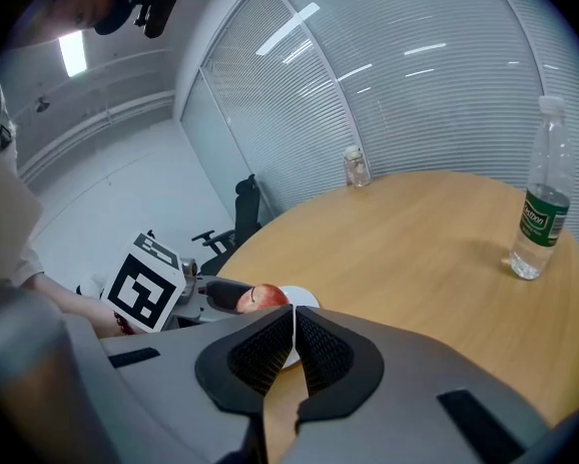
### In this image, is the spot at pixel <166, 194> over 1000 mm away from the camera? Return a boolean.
True

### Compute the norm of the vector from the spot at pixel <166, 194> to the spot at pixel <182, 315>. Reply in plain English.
Roughly 2416 mm in a straight line.

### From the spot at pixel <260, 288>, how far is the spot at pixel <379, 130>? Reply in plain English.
About 881 mm, straight-line.

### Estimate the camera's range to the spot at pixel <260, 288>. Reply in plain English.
I'd say 210 mm.

